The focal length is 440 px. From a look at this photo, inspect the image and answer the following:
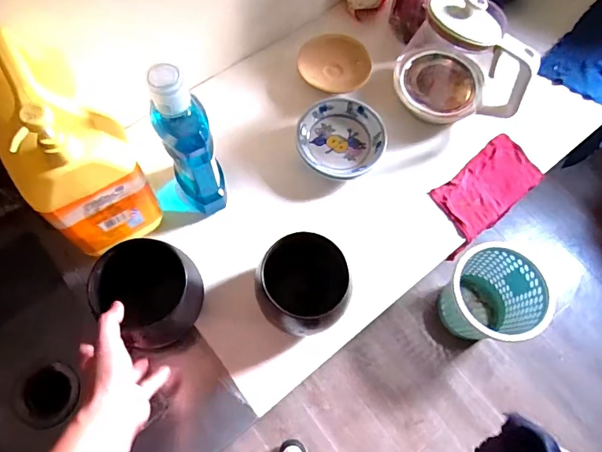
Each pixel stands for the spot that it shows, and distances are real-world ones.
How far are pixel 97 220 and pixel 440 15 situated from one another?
55.0 centimetres

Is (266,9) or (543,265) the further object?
(543,265)

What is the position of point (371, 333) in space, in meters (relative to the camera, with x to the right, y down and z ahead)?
(0.235, 0.361, 1.492)

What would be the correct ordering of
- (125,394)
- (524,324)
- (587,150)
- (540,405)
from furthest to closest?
1. (540,405)
2. (524,324)
3. (587,150)
4. (125,394)

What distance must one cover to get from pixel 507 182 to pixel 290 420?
989 millimetres

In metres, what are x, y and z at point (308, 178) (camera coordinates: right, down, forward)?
(0.013, -0.080, 0.746)

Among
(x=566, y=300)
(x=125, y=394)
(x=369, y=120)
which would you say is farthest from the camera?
(x=566, y=300)

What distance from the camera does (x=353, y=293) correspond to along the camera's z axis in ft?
2.365

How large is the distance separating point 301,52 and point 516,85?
36.3cm

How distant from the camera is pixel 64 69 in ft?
1.732

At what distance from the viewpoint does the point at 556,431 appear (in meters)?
1.461

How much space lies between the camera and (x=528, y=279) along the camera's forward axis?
4.489ft

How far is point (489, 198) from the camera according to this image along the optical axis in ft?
2.441

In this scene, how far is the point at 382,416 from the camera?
1.390 metres

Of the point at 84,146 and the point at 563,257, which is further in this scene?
the point at 563,257

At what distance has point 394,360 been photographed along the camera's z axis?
1479 millimetres

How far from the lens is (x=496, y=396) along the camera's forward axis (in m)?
1.472

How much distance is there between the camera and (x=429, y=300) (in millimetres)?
1553

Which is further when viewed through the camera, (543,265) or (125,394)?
(543,265)

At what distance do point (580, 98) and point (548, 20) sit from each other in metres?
0.195

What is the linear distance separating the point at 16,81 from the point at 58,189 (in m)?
0.114

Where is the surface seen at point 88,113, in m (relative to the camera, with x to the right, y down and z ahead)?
(-0.243, -0.129, 0.508)

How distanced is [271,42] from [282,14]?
0.173 ft
